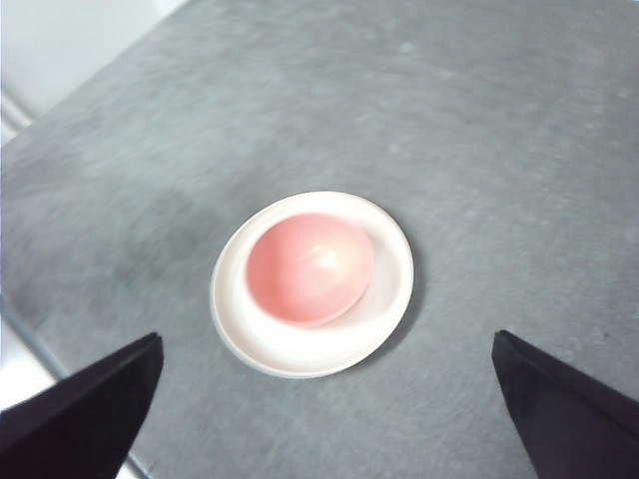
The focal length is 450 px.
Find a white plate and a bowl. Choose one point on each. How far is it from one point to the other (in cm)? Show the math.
White plate: at (283, 349), depth ~ 42.1 cm
Bowl: at (310, 266), depth ~ 45.5 cm
Offset across the image ~ 7.9 cm
Depth offset = 45.5 - 42.1 = 3.4 cm
Straight-line distance = sqrt(offset across the image**2 + depth offset**2) = sqrt(7.9**2 + 3.4**2) = 8.6 cm
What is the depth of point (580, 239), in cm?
43.2
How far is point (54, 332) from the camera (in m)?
0.490
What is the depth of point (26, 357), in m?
0.479
